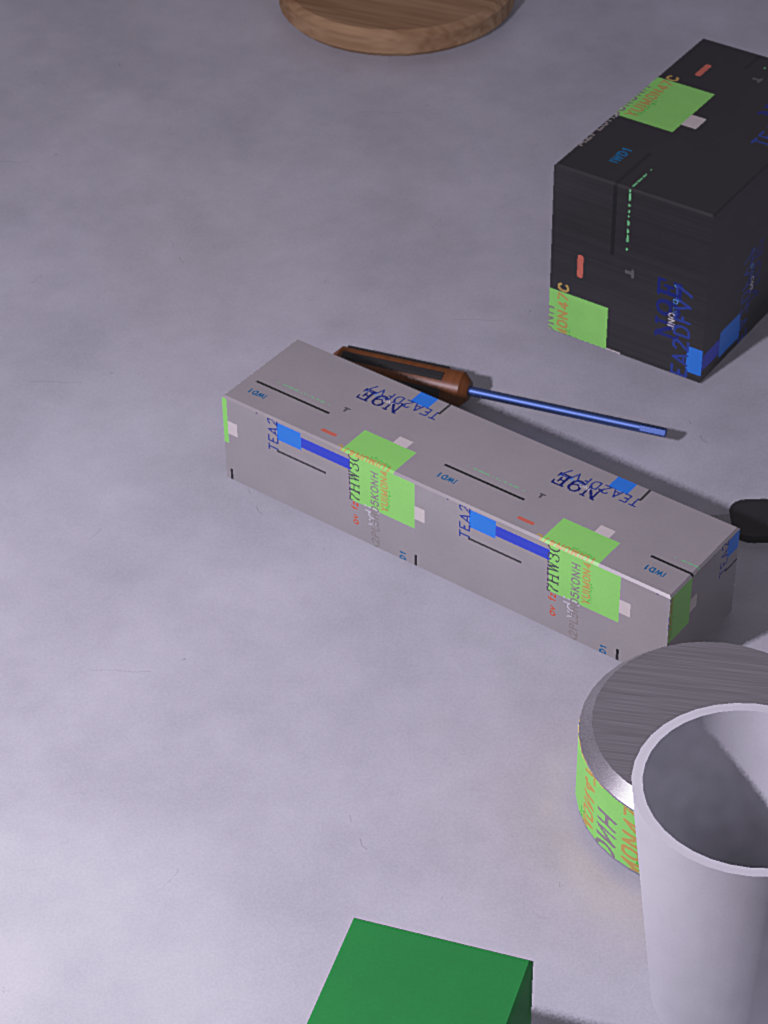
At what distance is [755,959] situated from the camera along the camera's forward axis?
2.207ft

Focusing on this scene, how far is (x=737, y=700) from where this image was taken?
0.77 meters

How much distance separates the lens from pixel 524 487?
2.790 ft

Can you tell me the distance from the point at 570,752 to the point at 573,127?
1.319 feet

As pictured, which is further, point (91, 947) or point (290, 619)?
point (290, 619)

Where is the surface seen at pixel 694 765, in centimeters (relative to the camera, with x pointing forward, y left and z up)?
(70.1, -8.9, -7.3)

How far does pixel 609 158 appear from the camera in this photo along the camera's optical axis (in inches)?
37.20

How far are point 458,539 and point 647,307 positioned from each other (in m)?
0.15

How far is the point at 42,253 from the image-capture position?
1.04 meters

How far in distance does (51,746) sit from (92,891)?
67 millimetres

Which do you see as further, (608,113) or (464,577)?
(608,113)

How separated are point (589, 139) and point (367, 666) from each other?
0.25 meters

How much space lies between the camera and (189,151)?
3.621ft

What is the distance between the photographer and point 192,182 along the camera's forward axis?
1.08m

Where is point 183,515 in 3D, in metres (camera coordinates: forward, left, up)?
(0.903, 0.074, -0.001)

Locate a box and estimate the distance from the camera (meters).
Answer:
(668, 217), 0.925 meters

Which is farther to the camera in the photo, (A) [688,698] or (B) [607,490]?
(B) [607,490]

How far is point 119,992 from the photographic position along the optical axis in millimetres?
729
